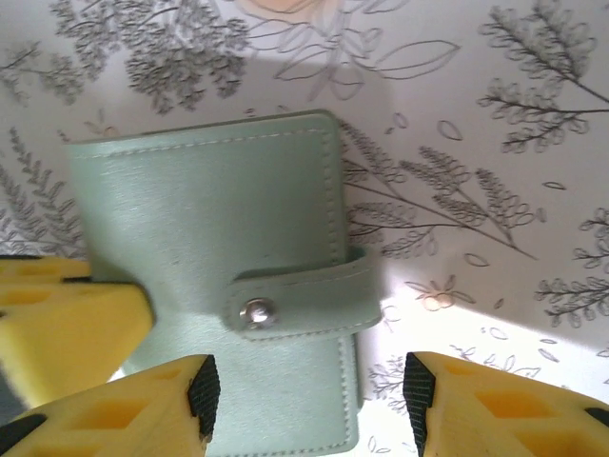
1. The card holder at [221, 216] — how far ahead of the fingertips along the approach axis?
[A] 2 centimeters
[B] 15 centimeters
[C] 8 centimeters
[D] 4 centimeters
[A]
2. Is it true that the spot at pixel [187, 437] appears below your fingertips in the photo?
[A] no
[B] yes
[B]
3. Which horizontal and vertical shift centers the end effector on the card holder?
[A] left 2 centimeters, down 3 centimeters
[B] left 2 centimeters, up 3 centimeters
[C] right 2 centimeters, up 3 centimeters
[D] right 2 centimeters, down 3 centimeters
[B]
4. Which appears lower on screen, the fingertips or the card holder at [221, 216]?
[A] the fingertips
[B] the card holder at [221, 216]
[A]
